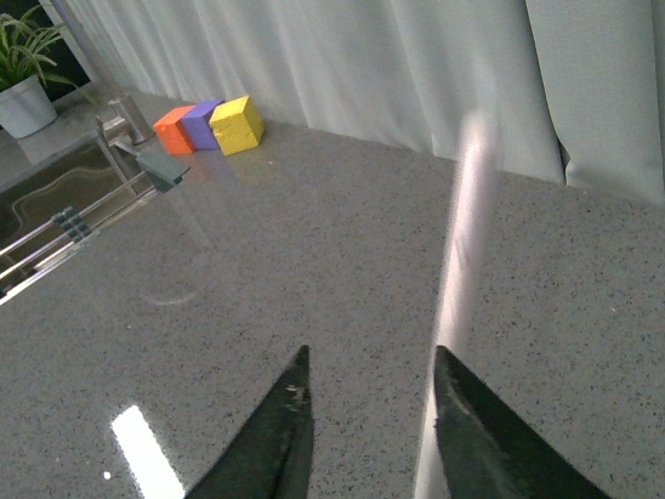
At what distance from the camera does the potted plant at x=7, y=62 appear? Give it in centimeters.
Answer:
114 centimetres.
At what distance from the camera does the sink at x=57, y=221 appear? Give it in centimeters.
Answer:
78 centimetres.
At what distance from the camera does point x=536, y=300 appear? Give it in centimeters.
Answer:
36 centimetres.
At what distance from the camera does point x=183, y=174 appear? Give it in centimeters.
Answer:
74 centimetres.
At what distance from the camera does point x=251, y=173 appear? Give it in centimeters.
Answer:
67 centimetres.
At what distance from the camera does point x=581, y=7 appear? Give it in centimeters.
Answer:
31 centimetres.
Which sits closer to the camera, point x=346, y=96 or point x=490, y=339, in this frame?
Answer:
Point x=490, y=339.
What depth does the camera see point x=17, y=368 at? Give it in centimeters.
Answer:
49 centimetres.
